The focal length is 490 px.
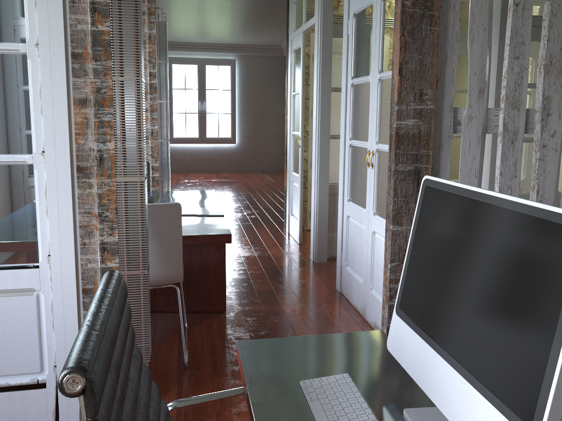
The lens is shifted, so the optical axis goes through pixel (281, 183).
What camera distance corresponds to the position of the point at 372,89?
3060 mm

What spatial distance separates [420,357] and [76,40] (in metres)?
1.67

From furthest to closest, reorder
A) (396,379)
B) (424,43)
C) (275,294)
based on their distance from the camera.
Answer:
(275,294) → (424,43) → (396,379)

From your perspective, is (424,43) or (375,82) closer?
(424,43)

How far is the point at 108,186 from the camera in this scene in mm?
1983

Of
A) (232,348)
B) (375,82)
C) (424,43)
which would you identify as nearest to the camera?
(424,43)

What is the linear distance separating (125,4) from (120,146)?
556 mm

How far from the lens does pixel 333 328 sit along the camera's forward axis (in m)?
3.13

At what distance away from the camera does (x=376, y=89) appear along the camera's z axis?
3007 mm

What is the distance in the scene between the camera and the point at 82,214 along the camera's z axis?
1979mm

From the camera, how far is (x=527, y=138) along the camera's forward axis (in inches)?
157

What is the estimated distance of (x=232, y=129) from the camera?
37.9 feet

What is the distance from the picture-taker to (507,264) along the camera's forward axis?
0.79 meters

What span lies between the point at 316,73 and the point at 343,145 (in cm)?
101

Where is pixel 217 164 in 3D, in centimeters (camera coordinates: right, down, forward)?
(-154, -45, 1173)

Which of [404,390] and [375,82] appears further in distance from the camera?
[375,82]

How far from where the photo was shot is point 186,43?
1107 cm

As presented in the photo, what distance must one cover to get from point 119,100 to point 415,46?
48.8 inches

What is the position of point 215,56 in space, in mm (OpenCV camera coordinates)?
(-1535, -2981, 11375)

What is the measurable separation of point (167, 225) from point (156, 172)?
9.05 feet

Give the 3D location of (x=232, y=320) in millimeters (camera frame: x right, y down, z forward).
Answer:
(-322, 911, 3225)

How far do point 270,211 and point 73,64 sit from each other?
16.9ft

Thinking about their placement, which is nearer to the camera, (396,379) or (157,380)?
(396,379)
